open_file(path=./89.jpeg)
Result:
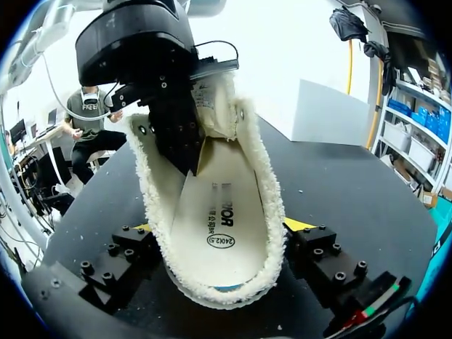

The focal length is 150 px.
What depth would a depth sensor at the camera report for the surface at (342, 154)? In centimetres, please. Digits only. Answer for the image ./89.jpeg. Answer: 27.7
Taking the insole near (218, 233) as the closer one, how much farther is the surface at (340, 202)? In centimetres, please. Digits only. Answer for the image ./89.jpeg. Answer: 5.9
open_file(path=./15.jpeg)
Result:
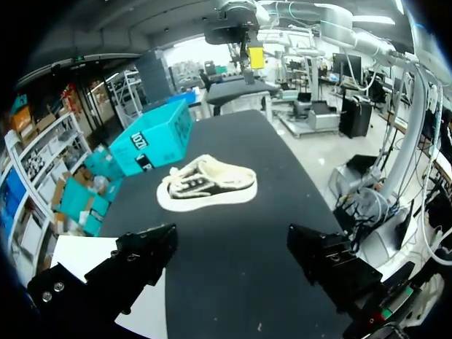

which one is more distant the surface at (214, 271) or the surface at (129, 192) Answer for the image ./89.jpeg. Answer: surface at (129, 192)
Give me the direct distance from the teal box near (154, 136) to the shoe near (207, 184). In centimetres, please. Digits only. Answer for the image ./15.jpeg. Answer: 30.6
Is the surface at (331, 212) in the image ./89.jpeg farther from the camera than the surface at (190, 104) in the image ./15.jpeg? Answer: no
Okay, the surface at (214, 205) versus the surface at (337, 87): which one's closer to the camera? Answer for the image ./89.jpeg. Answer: surface at (214, 205)
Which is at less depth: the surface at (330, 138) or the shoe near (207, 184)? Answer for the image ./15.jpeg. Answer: shoe near (207, 184)
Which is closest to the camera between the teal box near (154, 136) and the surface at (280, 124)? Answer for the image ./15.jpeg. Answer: teal box near (154, 136)
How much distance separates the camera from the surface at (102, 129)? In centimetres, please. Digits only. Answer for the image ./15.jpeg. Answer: 273.7
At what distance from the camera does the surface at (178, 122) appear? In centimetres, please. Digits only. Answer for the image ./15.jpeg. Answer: 57.2
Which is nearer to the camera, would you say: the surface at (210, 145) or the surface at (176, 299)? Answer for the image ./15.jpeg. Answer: surface at (176, 299)
